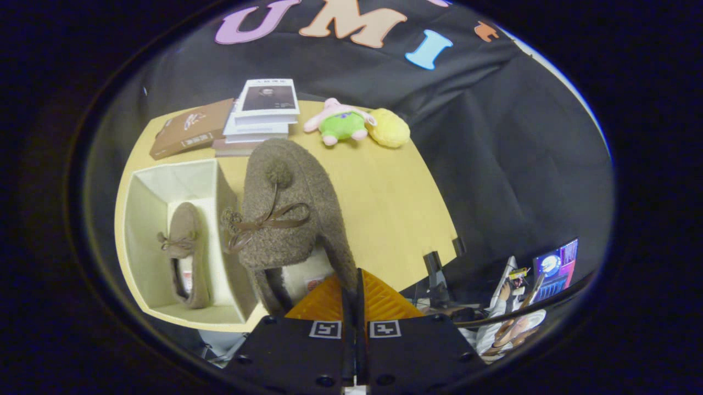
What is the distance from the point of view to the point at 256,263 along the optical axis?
3.79 inches

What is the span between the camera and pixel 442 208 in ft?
2.053

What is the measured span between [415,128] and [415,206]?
2.622 feet

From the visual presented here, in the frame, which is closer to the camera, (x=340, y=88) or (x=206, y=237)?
(x=206, y=237)

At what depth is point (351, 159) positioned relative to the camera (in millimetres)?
545

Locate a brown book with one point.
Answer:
(190, 129)

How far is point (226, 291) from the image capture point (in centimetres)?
24.7

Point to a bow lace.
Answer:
(180, 243)

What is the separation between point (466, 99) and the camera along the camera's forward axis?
0.762 m

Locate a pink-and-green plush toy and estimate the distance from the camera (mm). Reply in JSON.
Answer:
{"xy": [340, 123], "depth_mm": 466}

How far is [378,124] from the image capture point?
0.573m

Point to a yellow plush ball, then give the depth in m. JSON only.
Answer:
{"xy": [389, 128], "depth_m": 0.571}

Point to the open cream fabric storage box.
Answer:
(165, 181)

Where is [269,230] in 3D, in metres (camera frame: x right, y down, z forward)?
(-0.056, 0.019, 0.107)

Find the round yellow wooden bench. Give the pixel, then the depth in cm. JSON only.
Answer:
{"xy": [384, 208], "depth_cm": 51.3}

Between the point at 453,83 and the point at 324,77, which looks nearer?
the point at 324,77

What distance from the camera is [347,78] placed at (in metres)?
0.622

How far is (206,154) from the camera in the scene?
34.4cm

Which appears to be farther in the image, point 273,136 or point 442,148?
point 442,148

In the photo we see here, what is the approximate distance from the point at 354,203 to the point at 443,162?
35.94 inches

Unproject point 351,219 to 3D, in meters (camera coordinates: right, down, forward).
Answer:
(-0.013, 0.043, 0.452)

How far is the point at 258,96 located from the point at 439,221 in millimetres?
753

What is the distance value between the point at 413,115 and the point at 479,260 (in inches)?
47.21
